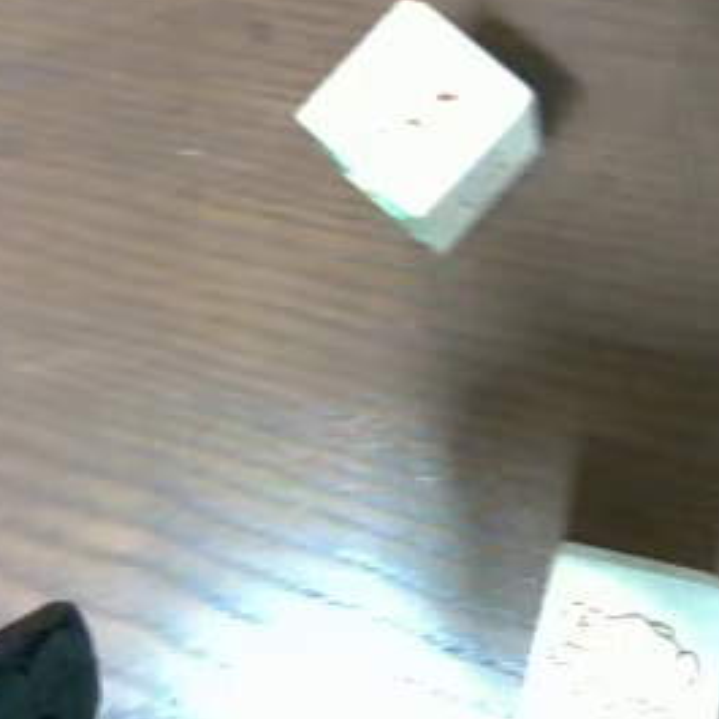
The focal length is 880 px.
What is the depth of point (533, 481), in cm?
17.6
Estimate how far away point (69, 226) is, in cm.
19.5
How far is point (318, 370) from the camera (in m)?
0.184
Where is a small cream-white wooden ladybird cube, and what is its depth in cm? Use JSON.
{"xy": [421, 115], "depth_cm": 15.7}
